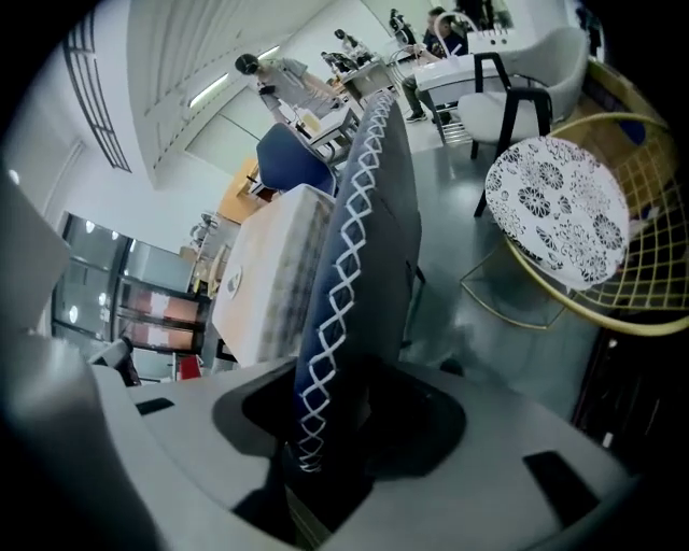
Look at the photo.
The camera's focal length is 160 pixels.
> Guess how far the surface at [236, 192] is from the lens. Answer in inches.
137.3 inches
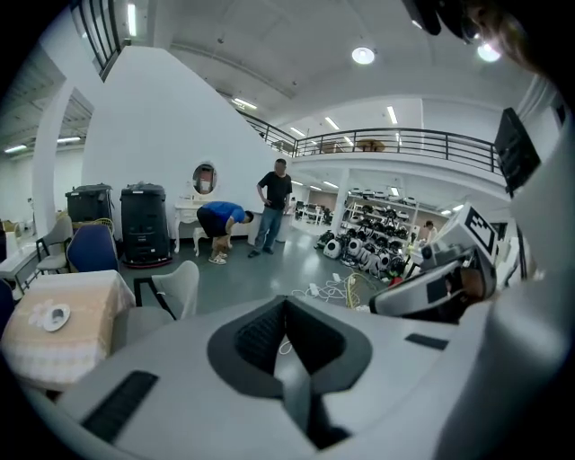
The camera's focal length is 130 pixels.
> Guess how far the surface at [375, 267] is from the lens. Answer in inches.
90.8 inches
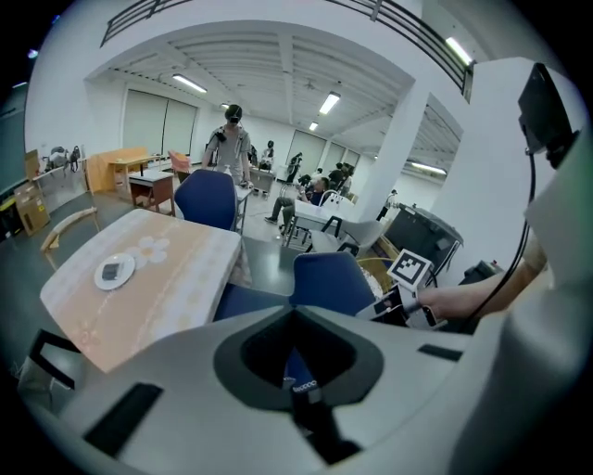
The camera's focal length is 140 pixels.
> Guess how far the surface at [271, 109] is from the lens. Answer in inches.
145.8 inches
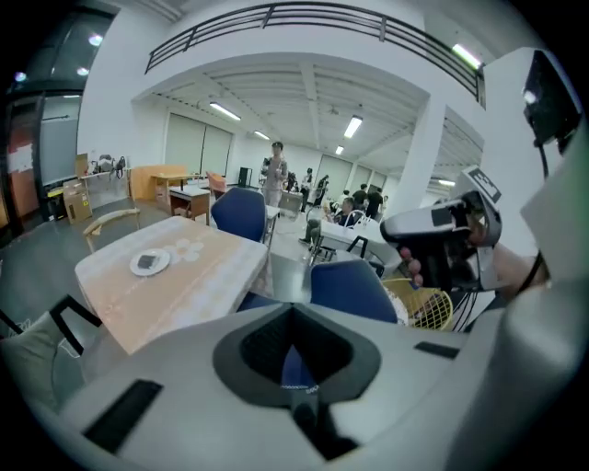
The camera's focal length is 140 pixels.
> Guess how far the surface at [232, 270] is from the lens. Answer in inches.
18.6 inches
